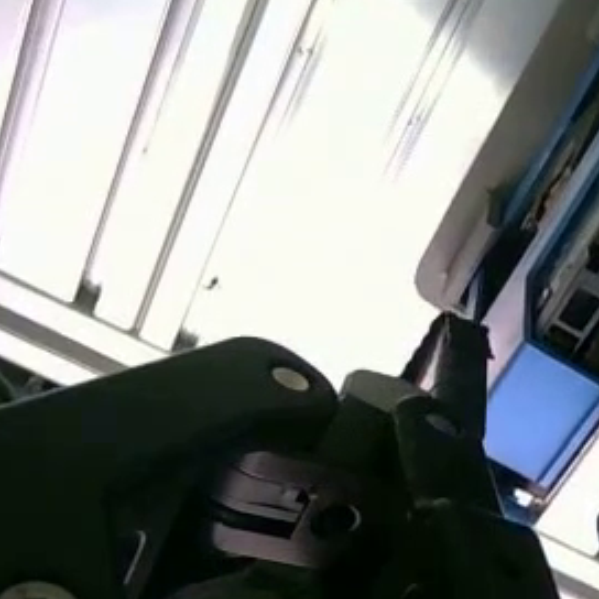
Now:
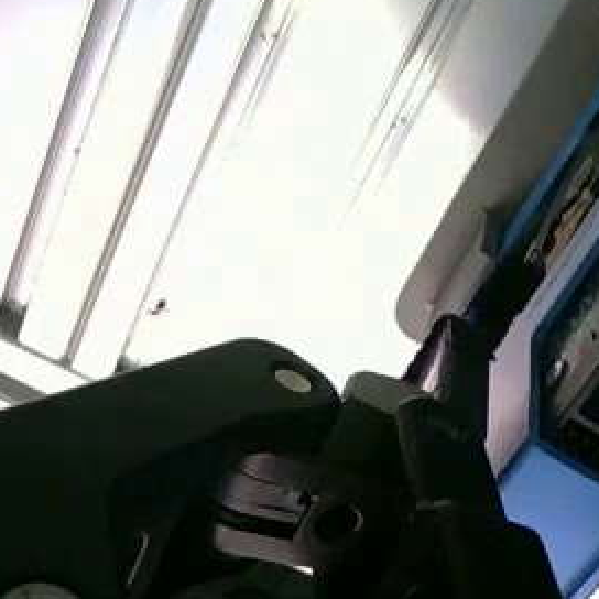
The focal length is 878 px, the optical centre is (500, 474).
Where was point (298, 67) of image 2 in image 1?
[329, 77]
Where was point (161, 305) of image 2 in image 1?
[215, 281]
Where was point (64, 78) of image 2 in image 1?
[135, 92]
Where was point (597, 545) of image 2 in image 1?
[573, 419]
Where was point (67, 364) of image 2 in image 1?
[135, 333]
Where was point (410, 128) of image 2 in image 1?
[424, 125]
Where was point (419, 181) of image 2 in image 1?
[432, 170]
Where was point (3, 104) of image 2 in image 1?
[84, 116]
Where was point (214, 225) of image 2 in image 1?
[260, 213]
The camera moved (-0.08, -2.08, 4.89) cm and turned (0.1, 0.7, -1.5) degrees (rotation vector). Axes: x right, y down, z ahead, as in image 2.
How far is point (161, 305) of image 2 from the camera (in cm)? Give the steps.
Match in image 1: (215, 281)
Lens distortion: small
With the camera's turn undone = (215, 281) rotated by (-0.1, -0.7, 1.5) degrees = (208, 274)
Disparity in x = 208 − 161 = 47 px
Pixels from centre = 208 − 500 = -292 px
Depth = (focal length × move right − pixels from centre × move ahead) ÷ disparity = (878 × (-0.08) − (-292) × 4.89) ÷ 47 = (-70.24 − (-1427.88)) ÷ 47 = 1357.64 ÷ 47 = 28.9 cm
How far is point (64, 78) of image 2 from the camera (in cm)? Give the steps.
Match in image 1: (135, 92)
Lens distortion: too large to triangulate
Depth ≈ 24.6 cm
